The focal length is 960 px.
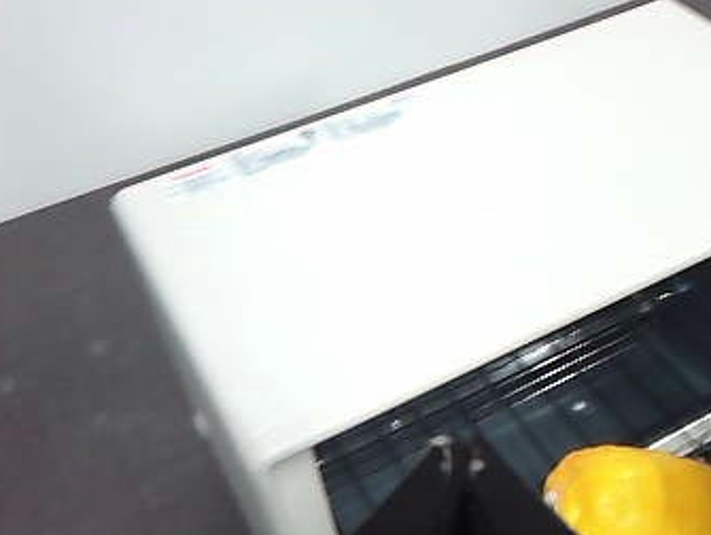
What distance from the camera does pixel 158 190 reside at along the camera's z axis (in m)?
0.494

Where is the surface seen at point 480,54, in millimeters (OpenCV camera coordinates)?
(120, -204, 915)

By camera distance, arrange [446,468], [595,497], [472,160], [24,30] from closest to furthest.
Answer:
[446,468] < [595,497] < [472,160] < [24,30]

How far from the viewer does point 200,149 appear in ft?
2.865

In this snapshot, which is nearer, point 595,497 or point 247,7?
point 595,497

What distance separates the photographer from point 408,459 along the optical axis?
0.568 meters

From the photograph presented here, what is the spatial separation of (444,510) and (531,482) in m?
0.456

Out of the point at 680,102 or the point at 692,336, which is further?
the point at 692,336

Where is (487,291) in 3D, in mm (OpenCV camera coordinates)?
(56, 11, 410)

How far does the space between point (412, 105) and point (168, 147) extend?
39.1 centimetres

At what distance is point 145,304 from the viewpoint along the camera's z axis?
2.444ft

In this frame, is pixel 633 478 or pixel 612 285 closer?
pixel 633 478

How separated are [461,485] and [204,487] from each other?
526mm

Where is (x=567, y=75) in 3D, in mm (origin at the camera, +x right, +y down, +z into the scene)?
(117, -106, 522)

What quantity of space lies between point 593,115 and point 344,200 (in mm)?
138

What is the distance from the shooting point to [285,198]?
0.476 meters

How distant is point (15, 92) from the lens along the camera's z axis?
0.780m

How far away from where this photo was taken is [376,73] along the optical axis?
88.7 cm

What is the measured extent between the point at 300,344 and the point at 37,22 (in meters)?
0.459

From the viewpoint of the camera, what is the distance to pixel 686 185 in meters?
0.438

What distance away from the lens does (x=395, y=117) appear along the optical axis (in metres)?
0.514

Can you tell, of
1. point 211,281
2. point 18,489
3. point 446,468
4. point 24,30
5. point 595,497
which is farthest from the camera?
point 24,30

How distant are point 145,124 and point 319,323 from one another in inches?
18.85
